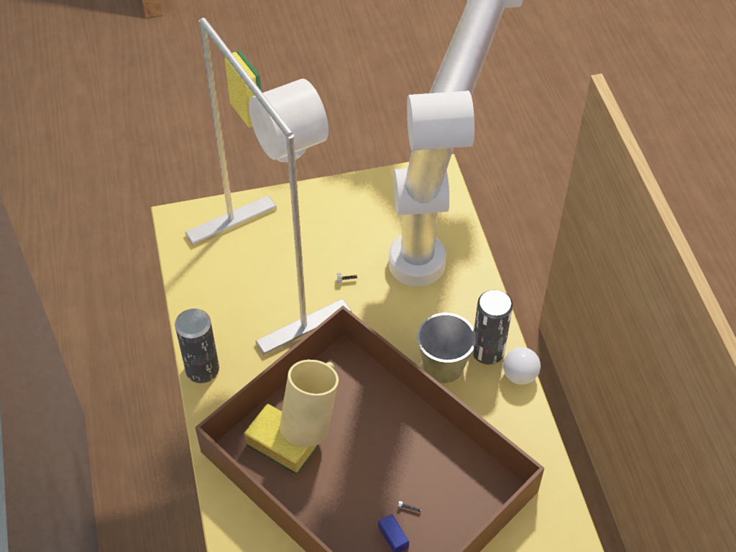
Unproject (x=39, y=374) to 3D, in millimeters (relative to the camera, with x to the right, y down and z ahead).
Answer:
(-557, 166, 1989)

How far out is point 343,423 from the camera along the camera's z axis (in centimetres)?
176.9

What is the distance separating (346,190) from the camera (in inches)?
80.72

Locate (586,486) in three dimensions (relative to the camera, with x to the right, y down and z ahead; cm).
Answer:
(44.9, 43.4, 241.6)

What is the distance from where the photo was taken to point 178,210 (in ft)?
6.632

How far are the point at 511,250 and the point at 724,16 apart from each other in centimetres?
105.9

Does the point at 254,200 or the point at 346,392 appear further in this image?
the point at 254,200

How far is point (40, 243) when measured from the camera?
9.170ft

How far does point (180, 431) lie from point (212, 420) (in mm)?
818

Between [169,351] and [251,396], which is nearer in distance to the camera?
[251,396]

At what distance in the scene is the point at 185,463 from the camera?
8.026 feet

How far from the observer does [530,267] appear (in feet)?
9.034

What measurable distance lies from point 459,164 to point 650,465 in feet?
3.536

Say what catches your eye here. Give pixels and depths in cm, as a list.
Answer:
- sponge (274, 443): 170.7 cm
- can (491, 326): 174.7 cm

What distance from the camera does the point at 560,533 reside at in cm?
166.7

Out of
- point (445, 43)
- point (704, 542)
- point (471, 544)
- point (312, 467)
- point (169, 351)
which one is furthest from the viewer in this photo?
point (445, 43)

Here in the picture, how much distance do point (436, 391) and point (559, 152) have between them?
137.6cm

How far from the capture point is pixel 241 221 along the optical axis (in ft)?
6.541
